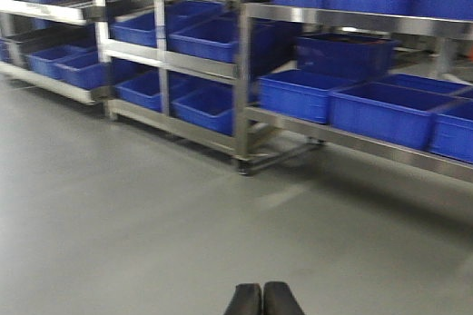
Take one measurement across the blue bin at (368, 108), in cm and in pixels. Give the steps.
True span ≈ 47.2 cm
Opposite edges: (331, 100), (433, 123)
Span in pixels = sqrt((433 - 331)^2 + (123 - 100)^2) = 105 px
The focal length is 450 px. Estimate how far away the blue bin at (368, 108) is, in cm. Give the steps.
Depth = focal length * true span / span in pixels = 450 * 47.2 / 105 = 202.3 cm
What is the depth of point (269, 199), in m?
2.283
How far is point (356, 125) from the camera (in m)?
2.040
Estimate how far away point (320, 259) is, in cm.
181.1
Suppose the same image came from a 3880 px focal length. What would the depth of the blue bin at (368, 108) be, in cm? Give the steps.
Depth = focal length * true span / span in pixels = 3880 * 47.2 / 105 = 1744.2 cm
